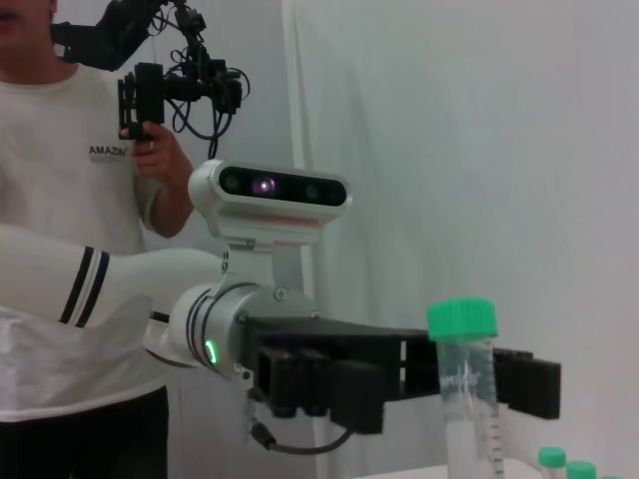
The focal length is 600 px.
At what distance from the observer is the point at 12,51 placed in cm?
91.0

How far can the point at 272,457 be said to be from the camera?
5.795 ft

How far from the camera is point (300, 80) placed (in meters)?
1.67

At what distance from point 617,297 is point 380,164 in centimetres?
61.6

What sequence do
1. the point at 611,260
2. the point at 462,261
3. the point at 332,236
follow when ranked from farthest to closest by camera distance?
the point at 332,236
the point at 462,261
the point at 611,260

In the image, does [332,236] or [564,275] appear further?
[332,236]

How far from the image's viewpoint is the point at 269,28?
1761mm

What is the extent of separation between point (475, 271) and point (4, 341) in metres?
0.72

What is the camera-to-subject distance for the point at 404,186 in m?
1.07

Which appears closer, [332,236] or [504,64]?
[504,64]

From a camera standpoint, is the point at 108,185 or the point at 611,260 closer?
the point at 611,260

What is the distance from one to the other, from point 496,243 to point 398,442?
528 mm

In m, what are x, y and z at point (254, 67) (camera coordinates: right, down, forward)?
(-0.209, -0.503, 1.755)

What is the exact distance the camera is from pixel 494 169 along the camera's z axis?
2.651 ft

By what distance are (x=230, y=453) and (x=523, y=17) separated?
144.4cm

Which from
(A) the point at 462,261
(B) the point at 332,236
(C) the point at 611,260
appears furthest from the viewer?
(B) the point at 332,236

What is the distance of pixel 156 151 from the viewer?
88.2cm

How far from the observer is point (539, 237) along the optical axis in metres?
0.73

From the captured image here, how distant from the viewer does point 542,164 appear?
716 mm

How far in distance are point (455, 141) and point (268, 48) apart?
1023 millimetres

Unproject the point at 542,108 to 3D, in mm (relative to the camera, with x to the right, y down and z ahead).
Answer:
(251, -155, 709)

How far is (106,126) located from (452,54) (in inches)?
22.09

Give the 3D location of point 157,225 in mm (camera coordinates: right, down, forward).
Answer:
(-300, -29, 1077)
